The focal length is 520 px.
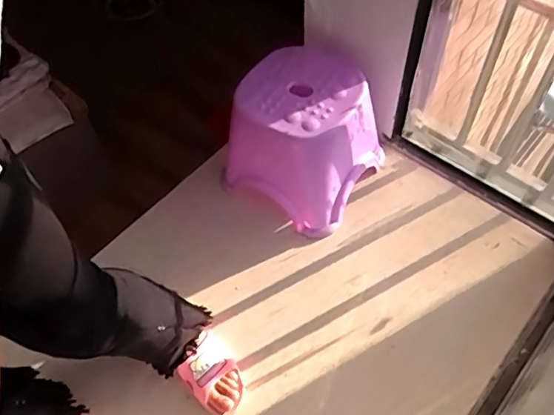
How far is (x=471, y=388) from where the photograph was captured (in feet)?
3.015

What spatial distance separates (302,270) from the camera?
1047 mm

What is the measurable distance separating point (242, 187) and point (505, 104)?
1.183 metres

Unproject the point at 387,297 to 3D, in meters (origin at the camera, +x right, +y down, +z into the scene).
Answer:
(0.215, 0.175, 1.011)

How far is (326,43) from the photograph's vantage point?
105.1 centimetres

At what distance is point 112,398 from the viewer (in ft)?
2.948

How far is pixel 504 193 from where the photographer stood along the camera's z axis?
3.680 ft

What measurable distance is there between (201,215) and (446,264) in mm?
525

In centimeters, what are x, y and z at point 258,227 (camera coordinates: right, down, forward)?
(-4.0, 4.3, 110.5)

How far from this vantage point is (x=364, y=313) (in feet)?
3.239

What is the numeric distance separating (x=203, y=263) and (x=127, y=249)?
0.166m

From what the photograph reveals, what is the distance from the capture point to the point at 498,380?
0.917 metres

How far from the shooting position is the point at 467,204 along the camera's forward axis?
1134 mm

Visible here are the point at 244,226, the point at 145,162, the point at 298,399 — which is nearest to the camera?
the point at 298,399

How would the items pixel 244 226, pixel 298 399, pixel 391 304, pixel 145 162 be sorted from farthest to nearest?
1. pixel 145 162
2. pixel 244 226
3. pixel 391 304
4. pixel 298 399

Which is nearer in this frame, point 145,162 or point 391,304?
point 391,304

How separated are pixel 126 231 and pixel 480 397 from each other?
0.766m

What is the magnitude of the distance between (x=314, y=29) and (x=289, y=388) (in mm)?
701

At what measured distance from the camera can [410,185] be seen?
1.117 meters

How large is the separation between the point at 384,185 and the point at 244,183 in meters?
0.304

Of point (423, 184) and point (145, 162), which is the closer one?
point (423, 184)

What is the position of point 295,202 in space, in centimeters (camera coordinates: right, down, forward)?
(3.7, -0.9, 102.1)

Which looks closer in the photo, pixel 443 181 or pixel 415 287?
pixel 415 287
